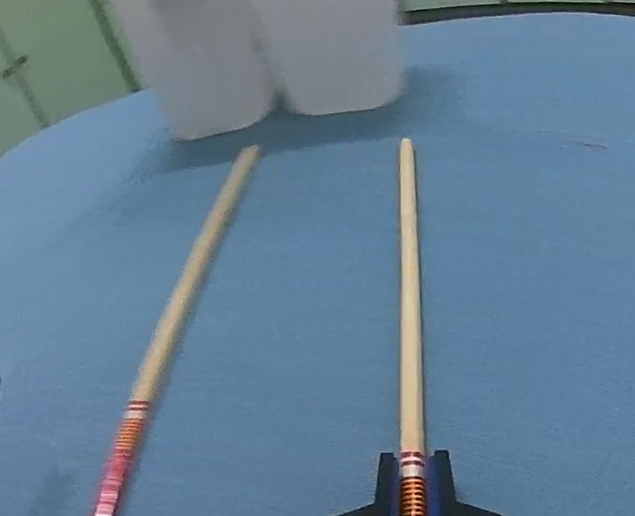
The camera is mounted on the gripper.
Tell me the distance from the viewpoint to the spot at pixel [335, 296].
177 mm

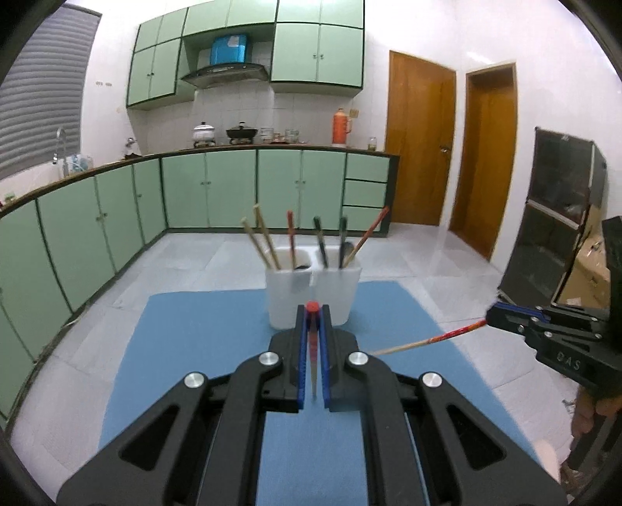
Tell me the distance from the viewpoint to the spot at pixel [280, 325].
384 mm

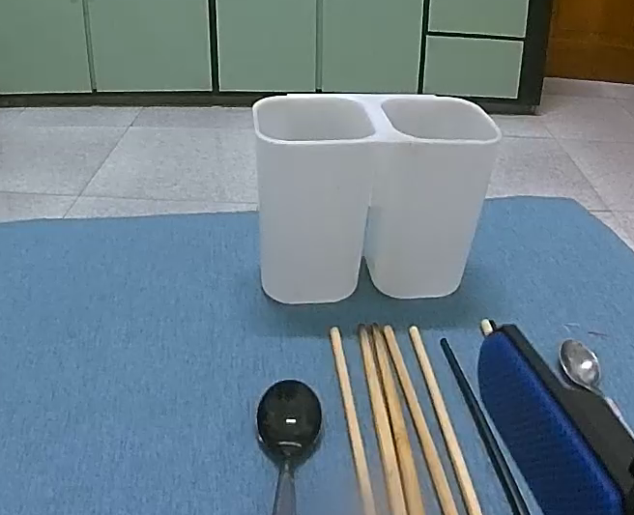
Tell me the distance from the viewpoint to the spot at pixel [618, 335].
368 mm

